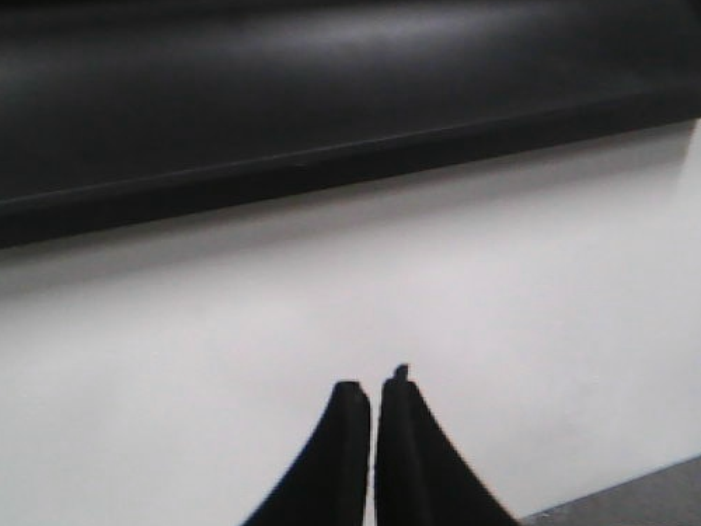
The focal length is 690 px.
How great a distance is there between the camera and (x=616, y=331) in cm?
52.8

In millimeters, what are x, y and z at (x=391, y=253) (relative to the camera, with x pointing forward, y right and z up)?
(448, 27, 6)

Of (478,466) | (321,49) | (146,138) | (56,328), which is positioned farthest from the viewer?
(478,466)

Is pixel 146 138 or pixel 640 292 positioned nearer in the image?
pixel 146 138

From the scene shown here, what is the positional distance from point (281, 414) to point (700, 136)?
1.189ft

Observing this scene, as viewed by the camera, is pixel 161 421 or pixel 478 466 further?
pixel 478 466

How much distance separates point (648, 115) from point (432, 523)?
390mm

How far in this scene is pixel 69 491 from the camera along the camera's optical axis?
0.424 metres

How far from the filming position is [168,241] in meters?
0.399

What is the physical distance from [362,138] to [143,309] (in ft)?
0.533

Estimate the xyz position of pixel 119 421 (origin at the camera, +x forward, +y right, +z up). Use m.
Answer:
(0.421, -0.136, -0.093)

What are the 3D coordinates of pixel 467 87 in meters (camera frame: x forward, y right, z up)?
(0.380, 0.065, 0.098)

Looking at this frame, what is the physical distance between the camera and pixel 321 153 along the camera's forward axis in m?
0.340

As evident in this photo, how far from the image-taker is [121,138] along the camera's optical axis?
1.076ft

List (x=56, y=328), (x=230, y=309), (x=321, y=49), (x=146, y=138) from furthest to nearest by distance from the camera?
1. (x=230, y=309)
2. (x=56, y=328)
3. (x=321, y=49)
4. (x=146, y=138)

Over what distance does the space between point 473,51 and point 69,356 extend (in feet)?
0.936

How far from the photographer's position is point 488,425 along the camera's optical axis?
512 mm

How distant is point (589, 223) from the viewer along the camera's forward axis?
19.40 inches

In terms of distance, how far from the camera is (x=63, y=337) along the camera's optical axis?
395mm

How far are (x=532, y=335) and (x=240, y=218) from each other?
0.232m

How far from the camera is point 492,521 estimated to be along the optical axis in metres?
0.074

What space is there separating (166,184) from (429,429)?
0.252m

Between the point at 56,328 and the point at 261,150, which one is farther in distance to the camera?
the point at 56,328
